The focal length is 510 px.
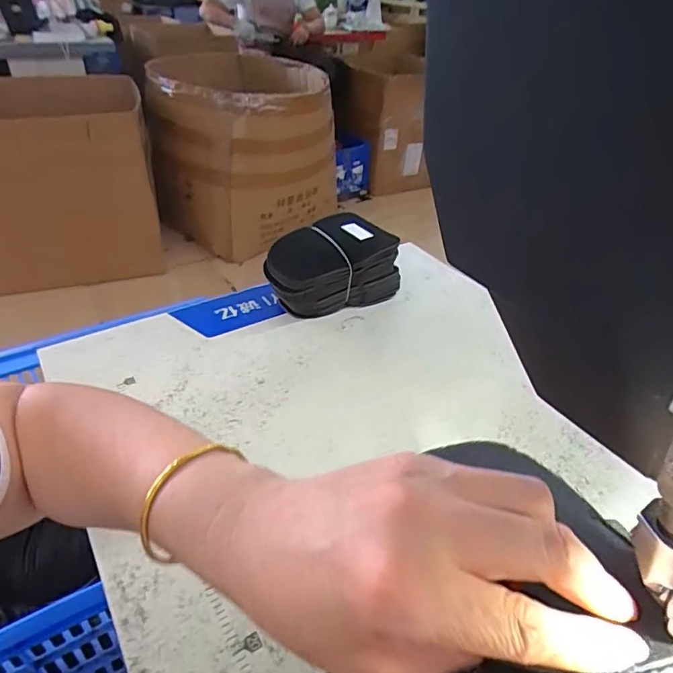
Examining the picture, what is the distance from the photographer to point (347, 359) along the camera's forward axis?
0.58 meters

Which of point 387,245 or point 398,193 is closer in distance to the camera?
point 387,245

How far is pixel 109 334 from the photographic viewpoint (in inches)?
23.23

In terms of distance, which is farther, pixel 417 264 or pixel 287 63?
pixel 287 63

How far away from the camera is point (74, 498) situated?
11.61 inches

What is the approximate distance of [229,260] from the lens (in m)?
2.21

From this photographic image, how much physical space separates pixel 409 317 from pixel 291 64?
201.1 centimetres

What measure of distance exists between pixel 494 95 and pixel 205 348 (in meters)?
0.49

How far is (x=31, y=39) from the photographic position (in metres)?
1.80

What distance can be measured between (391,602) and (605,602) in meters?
0.08

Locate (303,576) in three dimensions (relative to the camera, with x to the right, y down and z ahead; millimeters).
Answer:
(-10, 76, 162)

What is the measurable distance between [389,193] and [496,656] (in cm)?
285.9

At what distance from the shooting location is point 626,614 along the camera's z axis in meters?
0.17

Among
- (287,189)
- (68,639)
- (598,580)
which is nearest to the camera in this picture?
(598,580)

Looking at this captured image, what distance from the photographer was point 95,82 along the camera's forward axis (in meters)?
2.05

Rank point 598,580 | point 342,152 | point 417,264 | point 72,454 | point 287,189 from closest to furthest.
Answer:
1. point 598,580
2. point 72,454
3. point 417,264
4. point 287,189
5. point 342,152

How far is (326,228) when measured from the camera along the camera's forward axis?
0.62 metres

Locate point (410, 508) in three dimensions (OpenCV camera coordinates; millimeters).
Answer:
(23, 53, 158)

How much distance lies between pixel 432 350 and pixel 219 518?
1.377ft

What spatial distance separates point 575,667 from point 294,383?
0.41m

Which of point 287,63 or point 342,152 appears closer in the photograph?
point 287,63

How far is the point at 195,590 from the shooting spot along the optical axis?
36.3cm

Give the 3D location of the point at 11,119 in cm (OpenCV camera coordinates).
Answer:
(-100.1, -66.9, 156.7)
